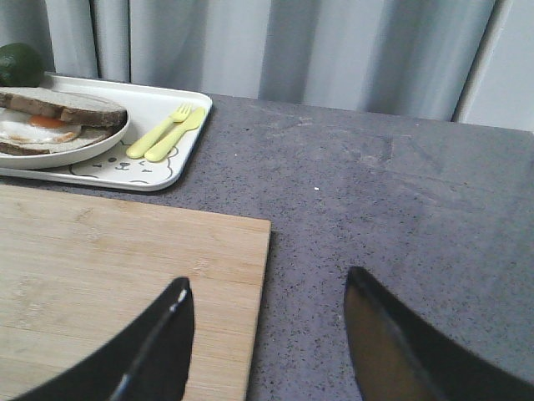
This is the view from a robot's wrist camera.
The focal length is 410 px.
> Looking at this frame, how far are the fingertips from the top bread slice at (69, 108)? Round it. Don't use digits.
Forty-three centimetres.
> Is the wooden cutting board at (86, 261) left or right of the robot hand?
Left.
> How far ahead, along the approach direction, is the wooden cutting board at (86, 261) from the gripper fingers? Round it. Don't use digits.
Twenty centimetres.
